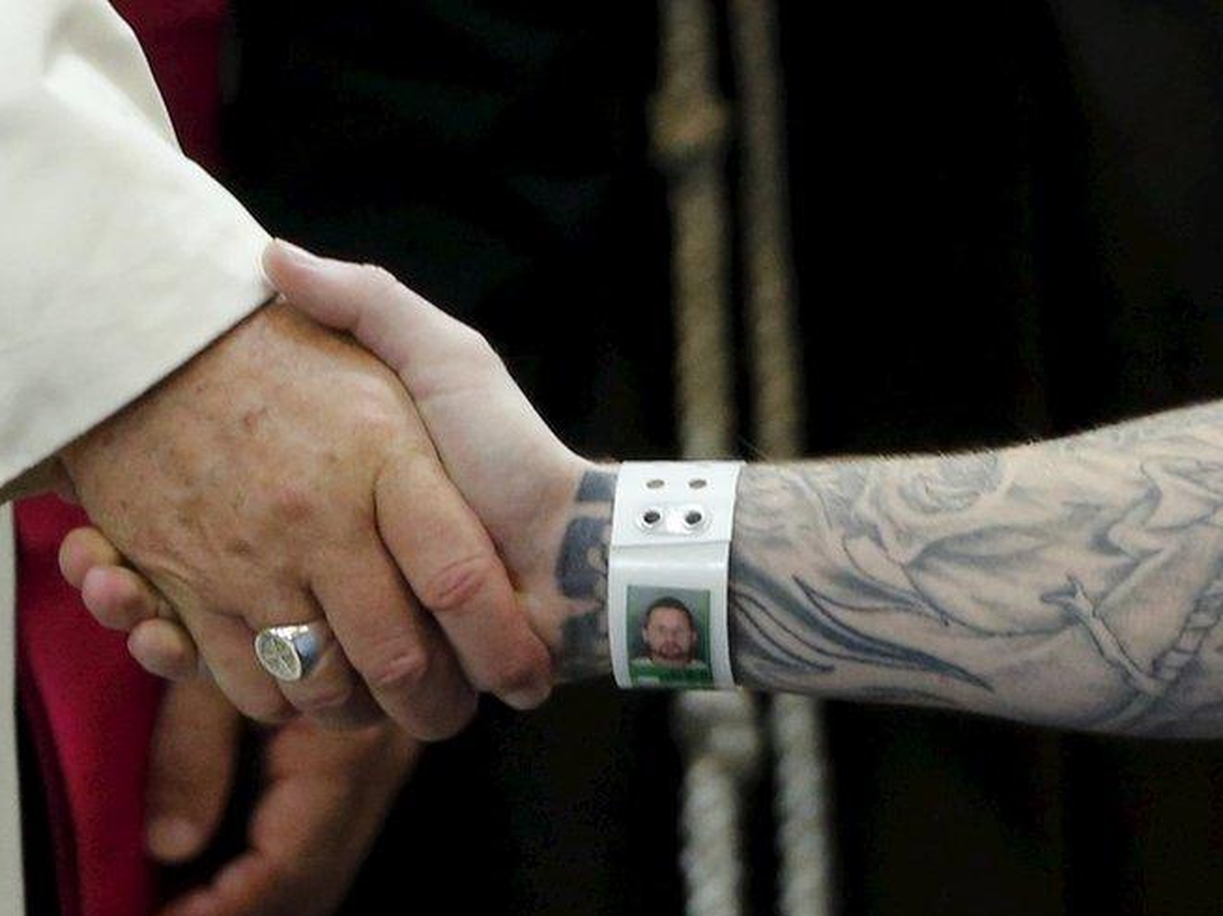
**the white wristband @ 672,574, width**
About 34 mm.

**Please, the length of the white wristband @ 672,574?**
63 mm.

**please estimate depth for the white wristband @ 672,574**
I'd say 912 mm.

